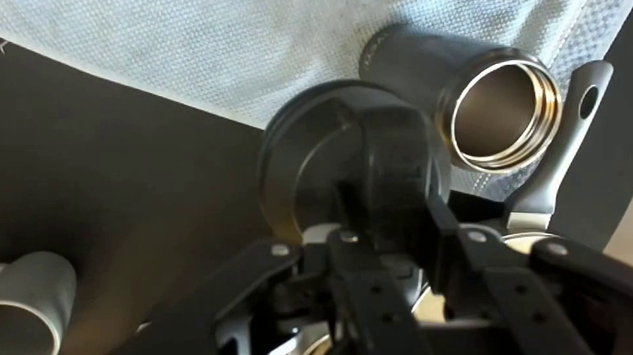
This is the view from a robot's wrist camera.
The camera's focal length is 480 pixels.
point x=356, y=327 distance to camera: 8.9 centimeters.
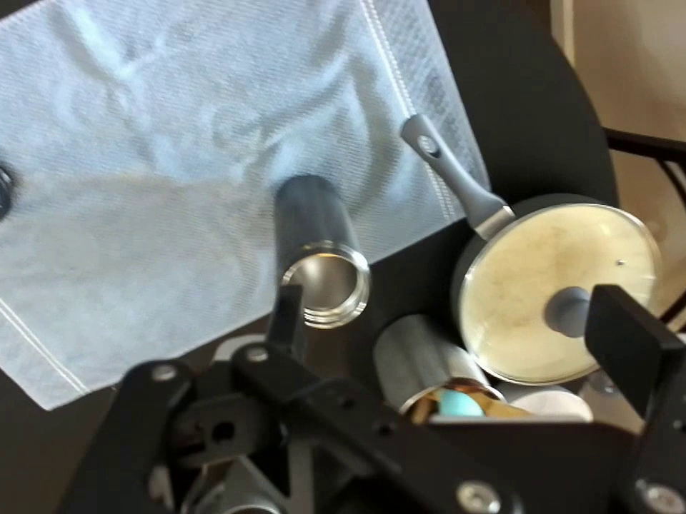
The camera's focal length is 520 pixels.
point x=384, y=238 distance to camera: 67.6 centimeters.
